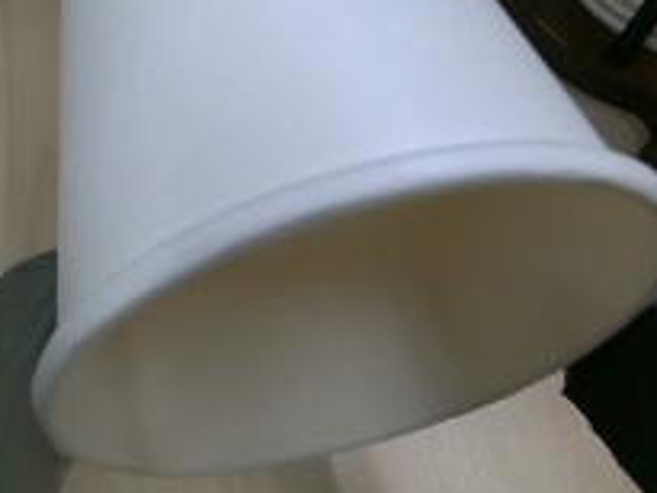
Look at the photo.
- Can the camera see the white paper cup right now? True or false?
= true
